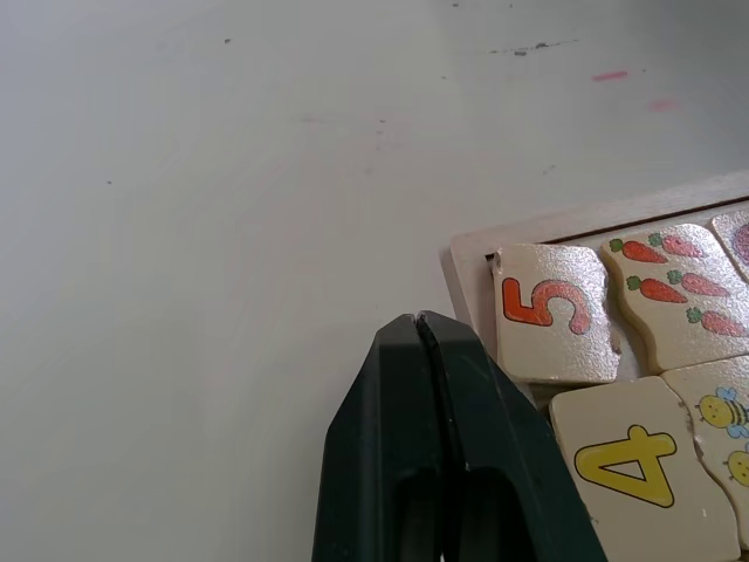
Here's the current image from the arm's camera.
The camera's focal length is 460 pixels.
Can the hand, opened 6.1 centimetres, get around the tile at (555, 338)? Format: JSON
Answer: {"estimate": true}
